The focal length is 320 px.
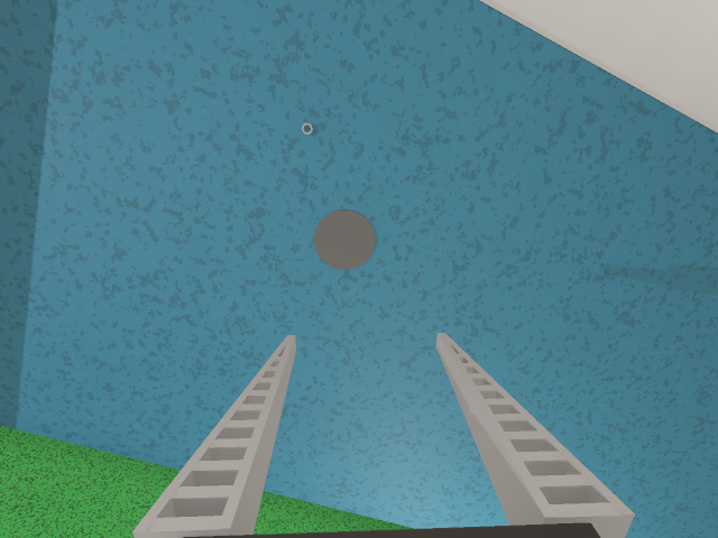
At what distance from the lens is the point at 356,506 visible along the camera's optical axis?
637 millimetres

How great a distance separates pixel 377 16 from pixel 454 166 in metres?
0.201

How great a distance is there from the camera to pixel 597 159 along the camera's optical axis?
1.428 ft

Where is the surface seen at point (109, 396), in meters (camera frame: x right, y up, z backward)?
(-0.419, -0.214, -0.531)

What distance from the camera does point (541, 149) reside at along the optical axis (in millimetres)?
428

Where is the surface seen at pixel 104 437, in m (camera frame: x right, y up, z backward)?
(-0.449, -0.298, -0.558)

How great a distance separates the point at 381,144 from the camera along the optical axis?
0.419 m

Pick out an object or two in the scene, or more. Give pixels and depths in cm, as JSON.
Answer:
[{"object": "coaster", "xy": [344, 239], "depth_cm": 45.5}]

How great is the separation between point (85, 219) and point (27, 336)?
8.98 inches

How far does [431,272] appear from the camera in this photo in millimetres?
480

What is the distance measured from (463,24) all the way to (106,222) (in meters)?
0.532

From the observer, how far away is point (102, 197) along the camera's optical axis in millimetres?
428

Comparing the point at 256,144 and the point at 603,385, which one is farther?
the point at 603,385

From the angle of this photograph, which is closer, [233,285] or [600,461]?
[233,285]

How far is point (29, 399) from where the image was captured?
1.730ft

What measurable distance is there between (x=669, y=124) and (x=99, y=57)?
2.393 ft

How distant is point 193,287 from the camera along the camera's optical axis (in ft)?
1.555

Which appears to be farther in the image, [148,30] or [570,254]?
[570,254]
